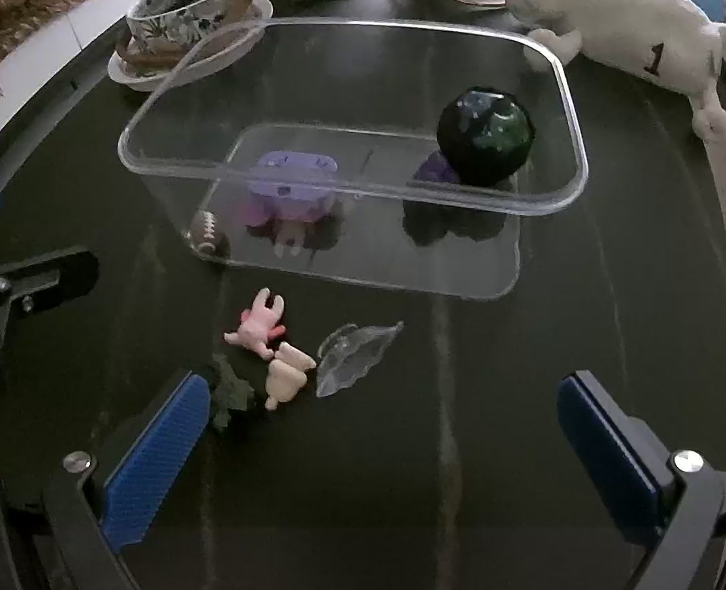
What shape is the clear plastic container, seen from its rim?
It is a rectangle with rounded corners.

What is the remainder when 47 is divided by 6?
Five

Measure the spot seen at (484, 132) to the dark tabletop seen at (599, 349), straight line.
approx 148 mm

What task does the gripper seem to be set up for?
Sorting small toys with a bin

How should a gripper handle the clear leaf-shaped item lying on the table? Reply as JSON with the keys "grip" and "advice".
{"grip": "gentle", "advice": "Close slowly on its sides, since it looks thin and is hard to see against the table."}

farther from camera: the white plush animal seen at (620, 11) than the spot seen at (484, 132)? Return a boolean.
True

